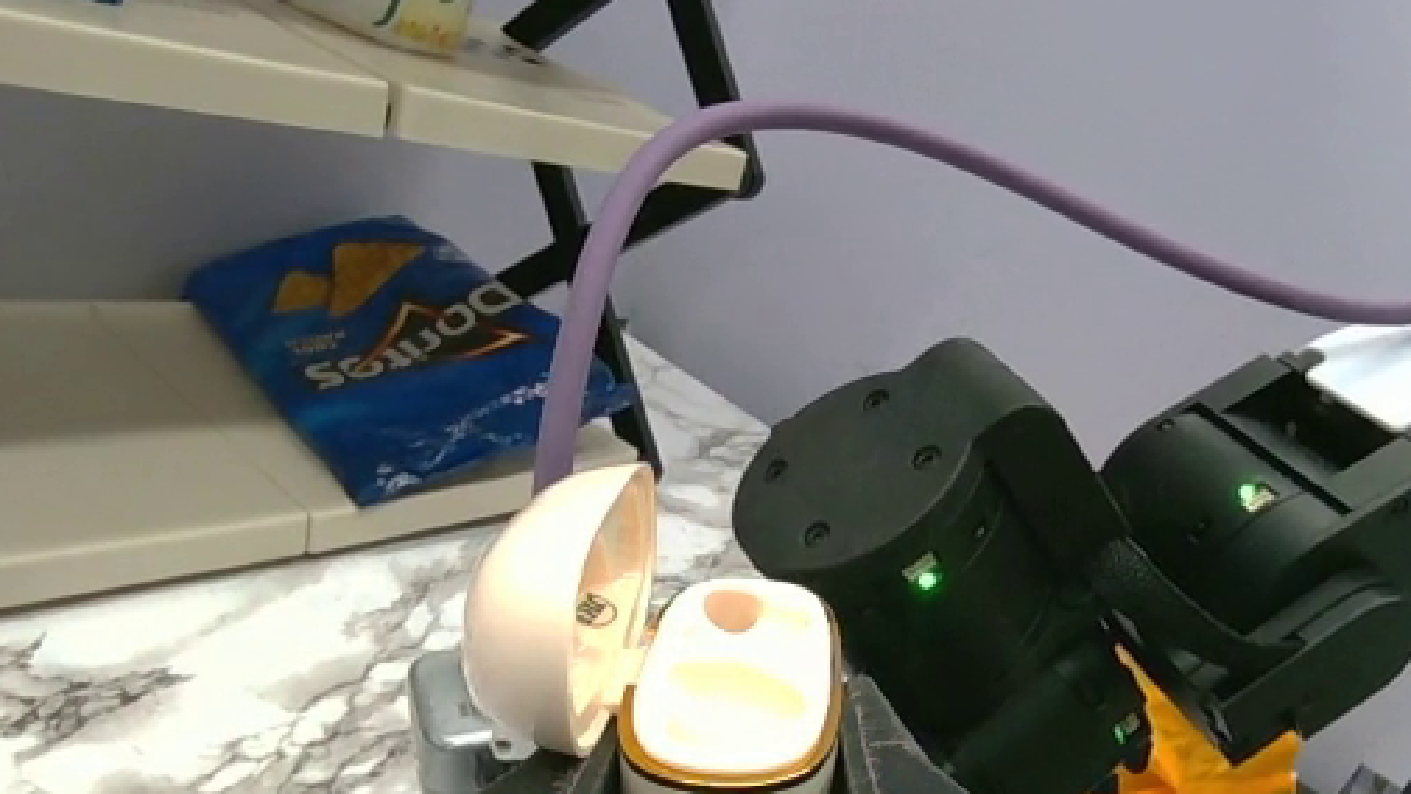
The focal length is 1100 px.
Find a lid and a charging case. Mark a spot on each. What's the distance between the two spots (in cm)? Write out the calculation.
Lid: at (565, 580), depth: about 11.4 cm
Charging case: at (719, 691), depth: about 11.7 cm
Offset in the image plane: about 2.0 cm
Depth offset = 11.7 - 11.4 = 0.3 cm
Distance = sqrt(offset in the image plane^2 + depth offset^2) = sqrt(2.0^2 + 0.3^2) = 2.0 cm
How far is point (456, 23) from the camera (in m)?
0.58
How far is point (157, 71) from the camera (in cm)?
37.1
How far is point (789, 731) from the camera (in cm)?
11.2
